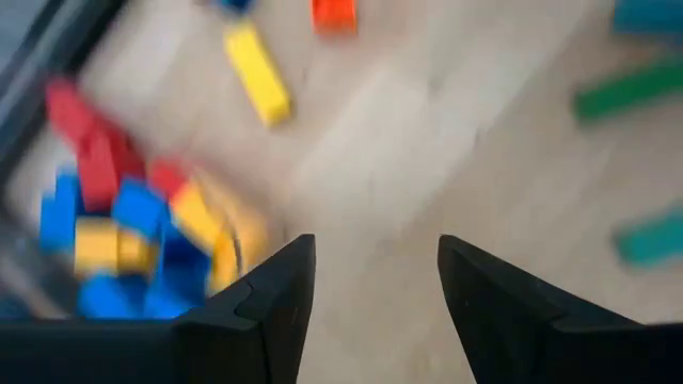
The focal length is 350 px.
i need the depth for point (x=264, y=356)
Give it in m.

0.062 m

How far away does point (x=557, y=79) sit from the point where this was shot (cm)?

23.7 cm

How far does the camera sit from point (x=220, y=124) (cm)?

28.1 cm

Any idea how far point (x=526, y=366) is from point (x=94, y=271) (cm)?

30.4 cm

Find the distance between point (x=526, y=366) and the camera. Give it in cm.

6.3 cm

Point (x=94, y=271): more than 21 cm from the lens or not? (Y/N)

Y

